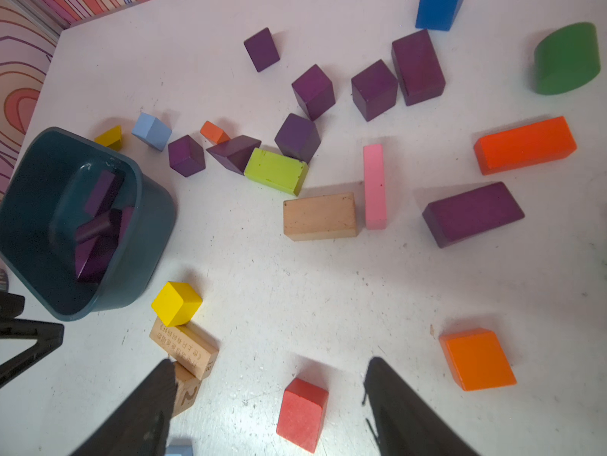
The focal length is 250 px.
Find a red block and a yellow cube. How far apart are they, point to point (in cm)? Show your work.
Red block: pixel (304, 398), depth ~ 19.0 cm
Yellow cube: pixel (177, 303), depth ~ 25.0 cm
Difference across the image ~ 12.6 cm
Depth difference = 25.0 - 19.0 = 6.0 cm
Total distance = sqrt(difference across the image**2 + depth difference**2) = sqrt(12.6**2 + 6.0**2) = 14.0 cm
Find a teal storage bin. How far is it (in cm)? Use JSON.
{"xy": [41, 214], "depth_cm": 37.9}
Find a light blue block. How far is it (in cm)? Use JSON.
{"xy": [152, 132], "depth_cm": 32.7}
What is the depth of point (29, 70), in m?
0.543
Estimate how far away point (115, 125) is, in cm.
39.9
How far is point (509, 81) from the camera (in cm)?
21.2
